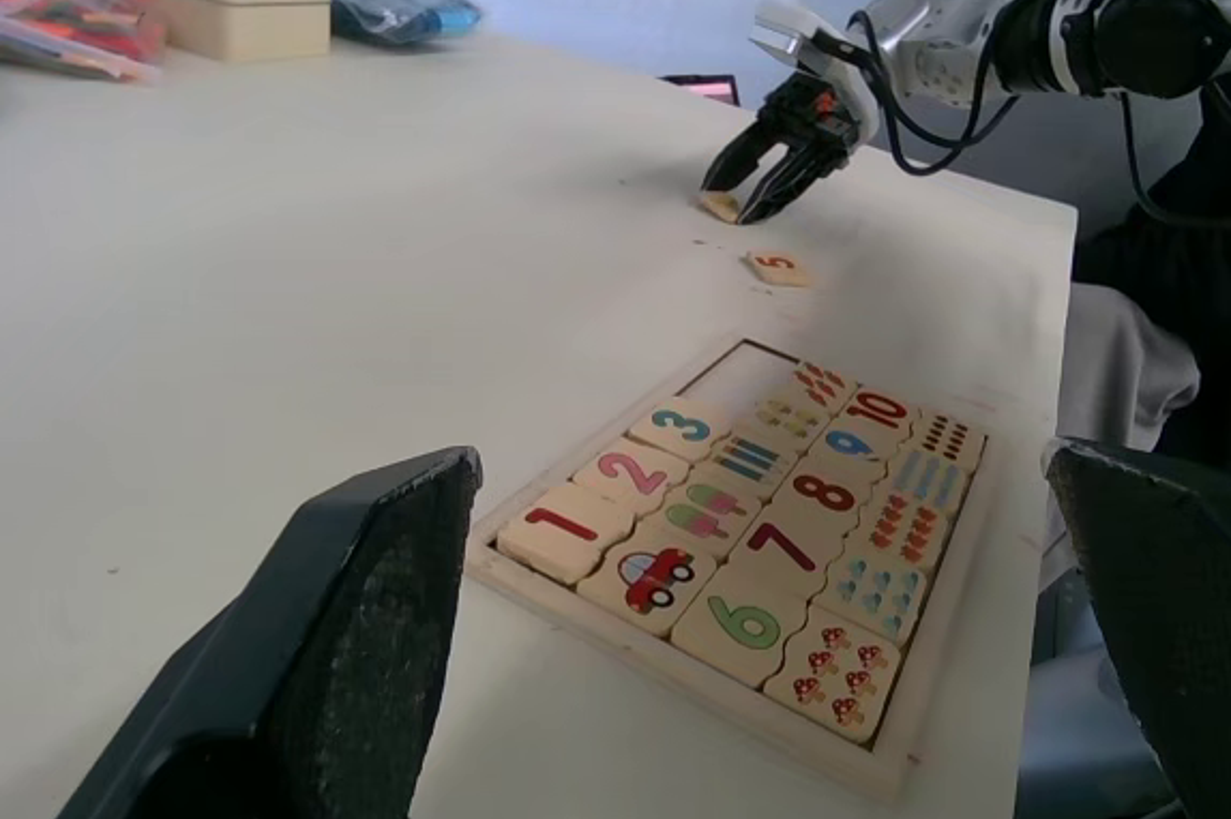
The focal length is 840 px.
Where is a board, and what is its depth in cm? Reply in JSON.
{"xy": [865, 747], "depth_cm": 19.8}
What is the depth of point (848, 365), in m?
0.386
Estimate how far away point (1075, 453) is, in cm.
9.7
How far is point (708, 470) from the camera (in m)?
0.281
